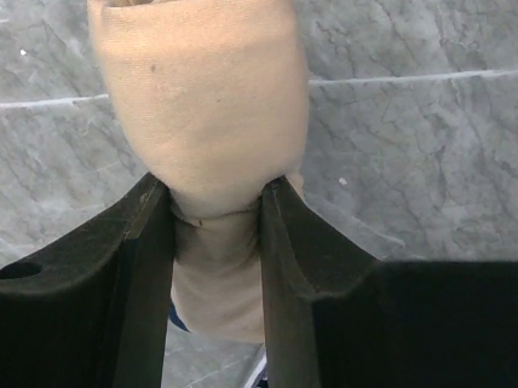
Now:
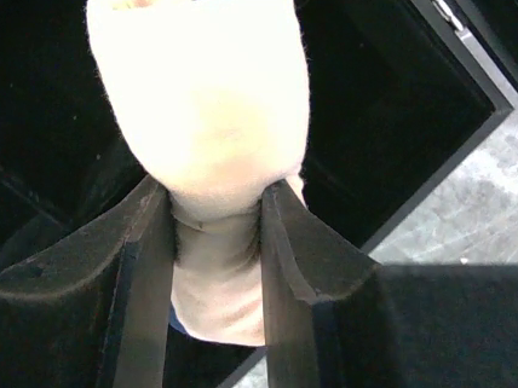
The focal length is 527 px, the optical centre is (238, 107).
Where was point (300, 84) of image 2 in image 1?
moved
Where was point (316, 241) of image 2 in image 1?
on the gripper
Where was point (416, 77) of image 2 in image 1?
out of view
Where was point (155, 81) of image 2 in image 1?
moved
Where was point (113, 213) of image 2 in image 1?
on the gripper
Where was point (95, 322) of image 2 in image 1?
on the gripper
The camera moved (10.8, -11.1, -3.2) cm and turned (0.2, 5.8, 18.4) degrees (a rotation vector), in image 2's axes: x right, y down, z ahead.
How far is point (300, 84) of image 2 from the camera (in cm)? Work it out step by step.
Match in image 1: it moved, so can't triangulate
Depth ≈ 11.6 cm
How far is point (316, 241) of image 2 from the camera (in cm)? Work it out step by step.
Match in image 1: it moves with the camera, so can't triangulate
Depth ≈ 8.7 cm
